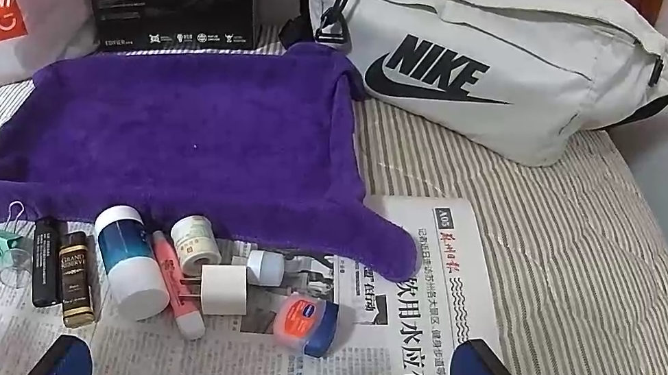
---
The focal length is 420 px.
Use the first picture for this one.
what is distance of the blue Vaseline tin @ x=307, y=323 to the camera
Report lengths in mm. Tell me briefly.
Estimated at 244 millimetres.
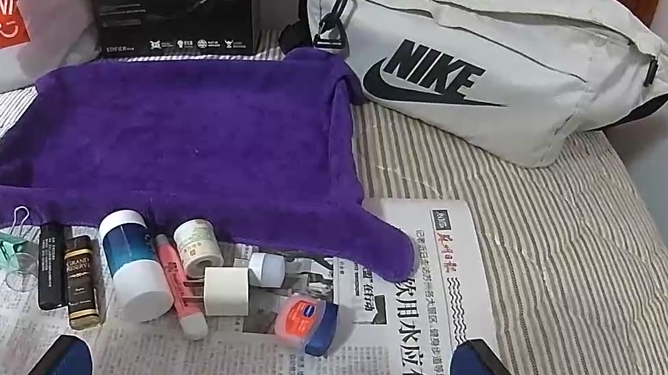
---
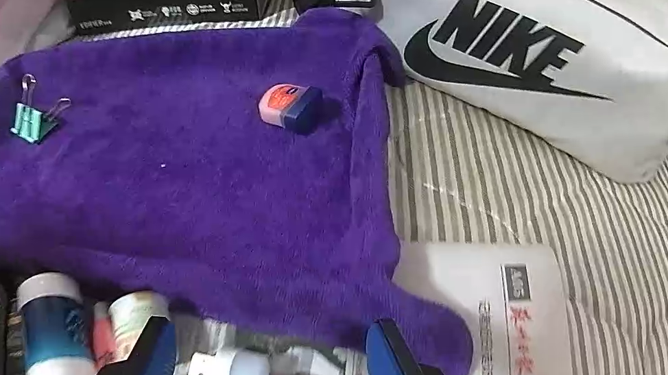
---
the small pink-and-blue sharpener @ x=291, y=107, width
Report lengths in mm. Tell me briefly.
Looks like 41 millimetres.
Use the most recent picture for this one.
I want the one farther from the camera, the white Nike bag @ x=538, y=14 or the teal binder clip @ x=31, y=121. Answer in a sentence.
I think the teal binder clip.
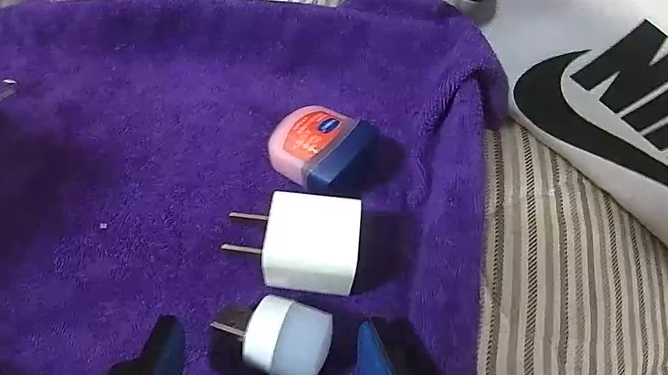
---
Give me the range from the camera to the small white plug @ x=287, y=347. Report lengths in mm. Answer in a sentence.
Its depth is about 114 millimetres.
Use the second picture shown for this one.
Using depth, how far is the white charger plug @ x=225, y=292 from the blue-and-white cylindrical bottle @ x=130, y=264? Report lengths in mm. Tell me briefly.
Roughly 65 millimetres.
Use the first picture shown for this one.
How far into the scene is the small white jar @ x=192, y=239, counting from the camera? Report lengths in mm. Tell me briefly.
Somewhere near 275 millimetres.
